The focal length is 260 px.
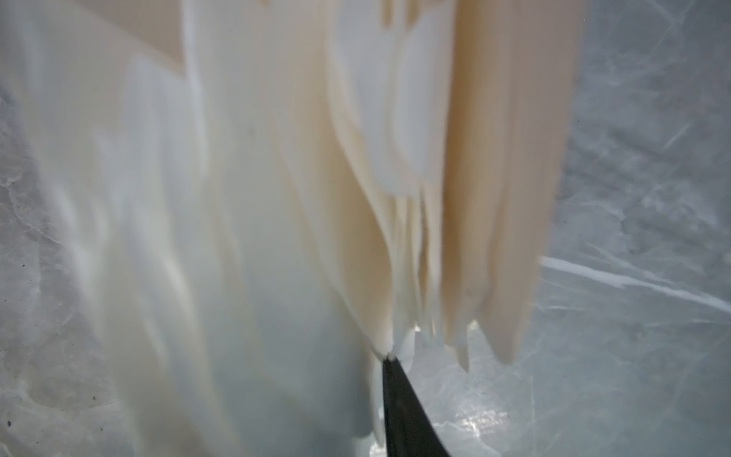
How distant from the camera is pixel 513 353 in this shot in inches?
5.39

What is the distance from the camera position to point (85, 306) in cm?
16.1

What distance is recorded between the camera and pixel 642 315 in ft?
0.428

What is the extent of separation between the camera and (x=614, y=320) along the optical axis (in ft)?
0.432

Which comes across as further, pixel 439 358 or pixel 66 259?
pixel 66 259

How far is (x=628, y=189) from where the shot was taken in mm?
128

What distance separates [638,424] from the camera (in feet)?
0.437

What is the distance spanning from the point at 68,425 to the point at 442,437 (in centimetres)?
23.8

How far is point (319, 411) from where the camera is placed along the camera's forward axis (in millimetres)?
147

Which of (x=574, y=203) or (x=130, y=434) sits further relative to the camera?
(x=130, y=434)

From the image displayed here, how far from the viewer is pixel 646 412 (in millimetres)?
133

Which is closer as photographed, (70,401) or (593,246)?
(593,246)

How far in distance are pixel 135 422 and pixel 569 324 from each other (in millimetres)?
257

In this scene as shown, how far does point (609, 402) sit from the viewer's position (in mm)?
134

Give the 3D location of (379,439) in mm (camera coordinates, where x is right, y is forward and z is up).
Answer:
(7, 146, -108)

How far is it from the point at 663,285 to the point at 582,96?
0.300 feet

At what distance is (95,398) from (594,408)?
0.946 feet

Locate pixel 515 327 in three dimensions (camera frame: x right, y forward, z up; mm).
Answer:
(76, 136, -47)

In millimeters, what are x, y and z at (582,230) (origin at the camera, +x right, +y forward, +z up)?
(105, 131, -1)

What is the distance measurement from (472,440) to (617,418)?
69 mm

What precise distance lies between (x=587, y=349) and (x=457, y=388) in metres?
0.065
